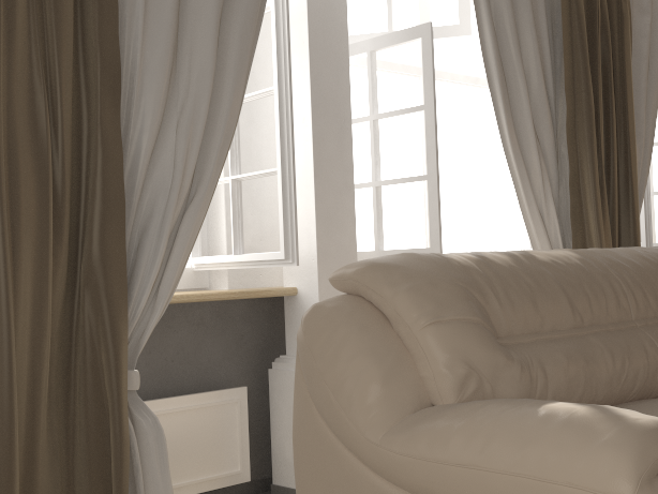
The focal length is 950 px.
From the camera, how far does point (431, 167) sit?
362cm

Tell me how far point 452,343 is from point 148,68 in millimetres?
1139

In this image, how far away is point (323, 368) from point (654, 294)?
1.21 m

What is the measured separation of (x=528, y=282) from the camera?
2.55 m

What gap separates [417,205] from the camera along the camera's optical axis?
461 centimetres

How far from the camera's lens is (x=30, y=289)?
2323 mm

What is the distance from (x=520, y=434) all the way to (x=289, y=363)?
5.75ft

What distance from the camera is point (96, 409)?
96.3 inches

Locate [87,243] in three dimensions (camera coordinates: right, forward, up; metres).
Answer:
(-0.61, 2.44, 0.01)

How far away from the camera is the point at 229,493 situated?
3.61 metres

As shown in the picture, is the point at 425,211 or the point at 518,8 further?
the point at 425,211

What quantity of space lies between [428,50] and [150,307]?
1.59 meters

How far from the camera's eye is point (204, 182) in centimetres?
274

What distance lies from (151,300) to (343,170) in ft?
3.79

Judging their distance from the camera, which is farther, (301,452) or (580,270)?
(580,270)

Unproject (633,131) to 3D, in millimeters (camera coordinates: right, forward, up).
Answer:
(1345, 4110, 512)

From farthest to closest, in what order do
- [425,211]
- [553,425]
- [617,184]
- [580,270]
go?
[425,211] → [617,184] → [580,270] → [553,425]

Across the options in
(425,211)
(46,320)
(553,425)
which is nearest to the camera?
(553,425)

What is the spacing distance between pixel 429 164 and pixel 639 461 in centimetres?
208

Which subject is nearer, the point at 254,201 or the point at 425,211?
the point at 254,201

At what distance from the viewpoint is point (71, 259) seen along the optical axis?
2.49 meters

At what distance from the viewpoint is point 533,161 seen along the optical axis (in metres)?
3.78

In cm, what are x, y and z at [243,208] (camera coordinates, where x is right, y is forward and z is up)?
(-33, 372, 15)
